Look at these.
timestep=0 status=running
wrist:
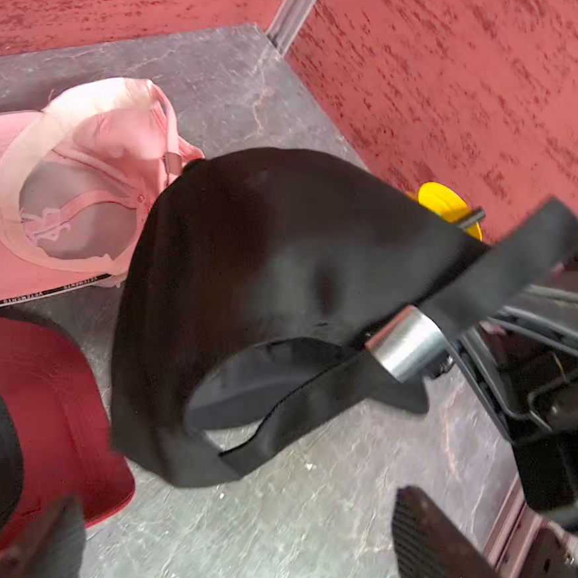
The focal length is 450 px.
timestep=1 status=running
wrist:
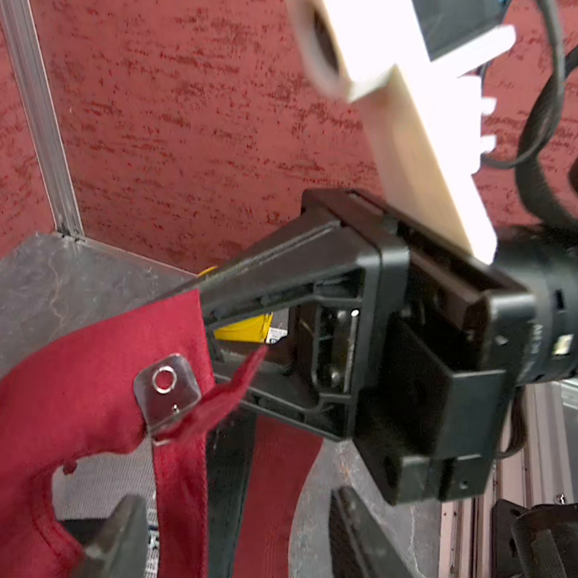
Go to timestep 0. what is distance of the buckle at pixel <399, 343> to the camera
Approx. 5.7 in
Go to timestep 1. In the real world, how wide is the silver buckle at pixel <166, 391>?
Approx. 0.7 in
